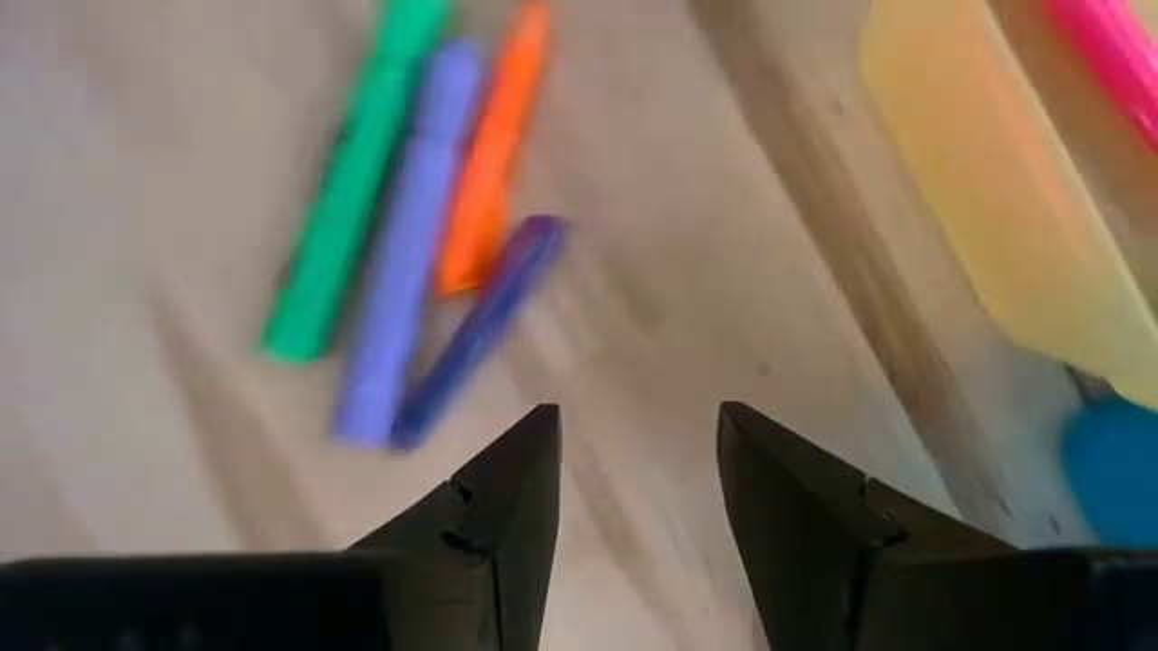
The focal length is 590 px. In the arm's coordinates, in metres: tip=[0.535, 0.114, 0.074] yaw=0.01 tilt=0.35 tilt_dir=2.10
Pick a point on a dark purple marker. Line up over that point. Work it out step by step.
Dark purple marker: at (480, 326)
Spot straight below the gripper: (657, 375)
Offset right in the image ≈ -0.051 m
Offset up in the image ≈ 0.016 m
Image right, in the arm's axes = (cos(yaw), sin(yaw)) = (cos(0.01), sin(0.01)) = (1.000, 0.010)
Image up, in the arm's axes = (-sin(yaw), cos(yaw)) = (-0.010, 1.000)
Move = offset right · image right + offset up · image up = -0.051 · (1.000, 0.010) + 0.016 · (-0.010, 1.000) = (-0.051, 0.015) m
New position = tip + move = (0.535, 0.114) + (-0.051, 0.015) = (0.484, 0.129) m
Distance to move = √((-0.051)² + 0.015²) = 0.053 m
Already lined up (within 0.02 m)? 0.053 ≥ 0.02, so no
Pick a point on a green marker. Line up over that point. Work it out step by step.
Green marker: at (346, 188)
Spot straight below the gripper: (657, 375)
Offset right in the image ≈ -0.086 m
Offset up in the image ≈ 0.055 m
Image right, in the arm's axes = (cos(yaw), sin(yaw)) = (cos(0.01), sin(0.01)) = (1.000, 0.010)
Image up, in the arm's axes = (-sin(yaw), cos(yaw)) = (-0.010, 1.000)
Move = offset right · image right + offset up · image up = -0.086 · (1.000, 0.010) + 0.055 · (-0.010, 1.000) = (-0.087, 0.054) m
New position = tip + move = (0.535, 0.114) + (-0.087, 0.054) = (0.448, 0.168) m
Distance to move = √((-0.087)² + 0.054²) = 0.102 m
Already lined up (within 0.02 m)? 0.102 ≥ 0.02, so no
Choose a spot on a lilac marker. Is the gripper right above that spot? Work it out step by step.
Lilac marker: at (402, 245)
Spot straight below the gripper: (657, 375)
Offset right in the image ≈ -0.071 m
Offset up in the image ≈ 0.039 m
Image right, in the arm's axes = (cos(yaw), sin(yaw)) = (cos(0.01), sin(0.01)) = (1.000, 0.010)
Image up, in the arm's axes = (-sin(yaw), cos(yaw)) = (-0.010, 1.000)
Move = offset right · image right + offset up · image up = -0.071 · (1.000, 0.010) + 0.039 · (-0.010, 1.000) = (-0.071, 0.038) m
New position = tip + move = (0.535, 0.114) + (-0.071, 0.038) = (0.464, 0.152) m
Distance to move = √((-0.071)² + 0.038²) = 0.081 m
Lined up (within 0.02 m)? 0.081 ≥ 0.02, so no
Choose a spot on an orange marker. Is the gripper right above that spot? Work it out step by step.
Orange marker: at (493, 152)
Spot straight below the gripper: (657, 375)
Offset right in the image ≈ -0.045 m
Offset up in the image ≈ 0.065 m
Image right, in the arm's axes = (cos(yaw), sin(yaw)) = (cos(0.01), sin(0.01)) = (1.000, 0.010)
Image up, in the arm's axes = (-sin(yaw), cos(yaw)) = (-0.010, 1.000)
Move = offset right · image right + offset up · image up = -0.045 · (1.000, 0.010) + 0.065 · (-0.010, 1.000) = (-0.046, 0.065) m
New position = tip + move = (0.535, 0.114) + (-0.046, 0.065) = (0.489, 0.179) m
Distance to move = √((-0.046)² + 0.065²) = 0.080 m
Lined up (within 0.02 m)? 0.080 ≥ 0.02, so no
